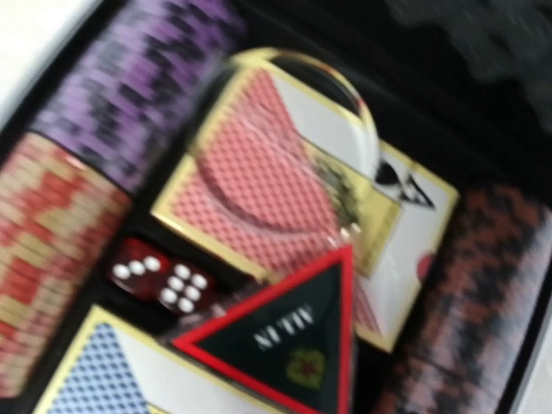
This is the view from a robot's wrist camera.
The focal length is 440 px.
- Checking: how far is point [391, 308] from point [206, 19]?
[A] 8.0 in [B] 4.4 in [C] 2.4 in [D] 1.4 in
- [B] 4.4 in
- Checking: how far is point [415, 400] from point [523, 312]?
[A] 1.9 in [B] 3.2 in
- [A] 1.9 in
- Checking: how far is point [462, 358] from point [213, 208]?
[A] 2.0 in [B] 3.7 in
- [B] 3.7 in
- What's the depth of point [206, 19] in this frame?
[A] 3.4 in [B] 2.3 in [C] 7.8 in [D] 5.2 in
- [D] 5.2 in
- Is point [213, 208] more distant from the camera than 2.6 in?
[A] Yes [B] No
- [A] Yes
